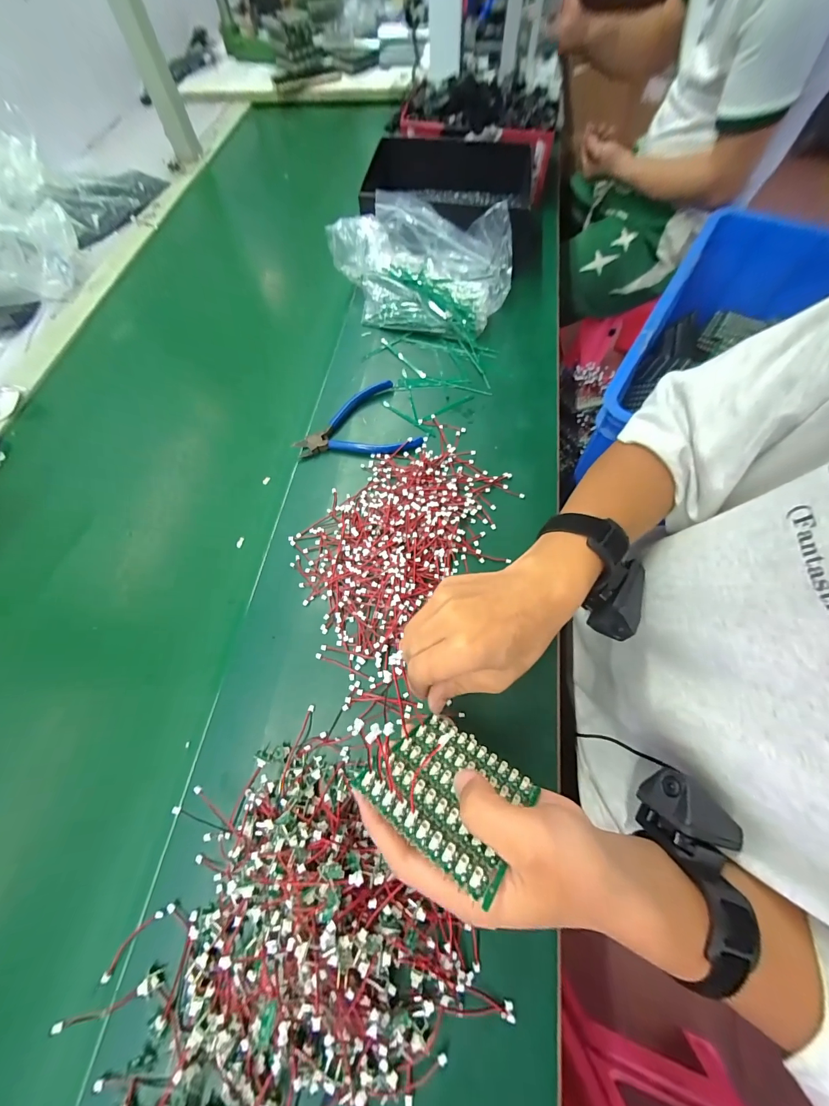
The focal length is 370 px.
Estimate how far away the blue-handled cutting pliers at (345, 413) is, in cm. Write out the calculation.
Edges: (296, 446), (423, 438)
True span parallel to the image plane ≈ 14.9 cm
Span in pixels = √((423 - 296)² + (446 - 438)²) = 127 px
Distance = focal length × true span / span in pixels = 370 × 14.9 / 127 = 43.4 cm
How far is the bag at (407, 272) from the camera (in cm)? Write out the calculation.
Edges: (333, 263), (512, 263)
True span parallel to the image plane ≈ 23.5 cm
Span in pixels = 512 - 333 = 179 px
Distance = focal length × true span / span in pixels = 370 × 23.5 / 179 = 48.6 cm
